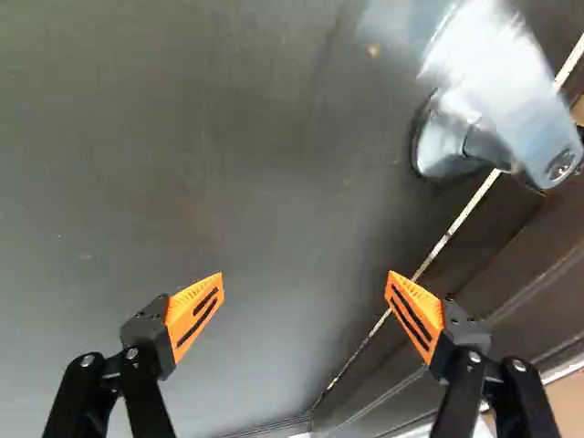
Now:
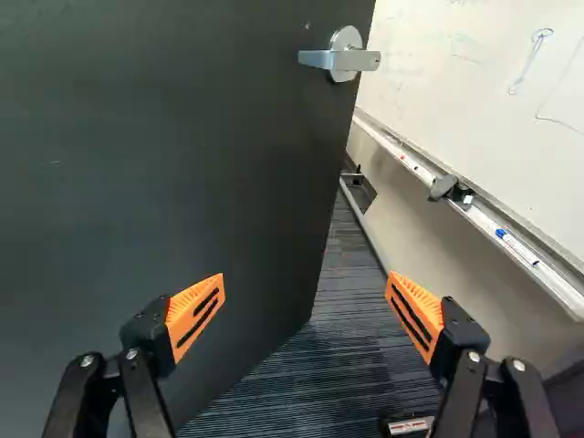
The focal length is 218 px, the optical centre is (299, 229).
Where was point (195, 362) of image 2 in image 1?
hidden
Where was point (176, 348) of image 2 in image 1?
on the gripper
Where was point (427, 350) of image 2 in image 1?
on the gripper
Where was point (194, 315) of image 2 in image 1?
on the gripper
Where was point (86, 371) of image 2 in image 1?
on the gripper
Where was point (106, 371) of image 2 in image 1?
on the gripper
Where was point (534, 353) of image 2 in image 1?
hidden
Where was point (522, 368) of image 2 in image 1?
on the gripper
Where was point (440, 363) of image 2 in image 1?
on the gripper
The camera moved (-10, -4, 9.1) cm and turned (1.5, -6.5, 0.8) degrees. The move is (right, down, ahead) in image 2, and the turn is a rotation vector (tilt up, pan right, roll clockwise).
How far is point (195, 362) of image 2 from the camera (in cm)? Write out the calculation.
In image 1: hidden, so can't triangulate
Depth by eye ≈ 60.1 cm
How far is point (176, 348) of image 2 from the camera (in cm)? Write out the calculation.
In image 1: it moves with the camera, so can't triangulate
Depth by eye ≈ 12.4 cm
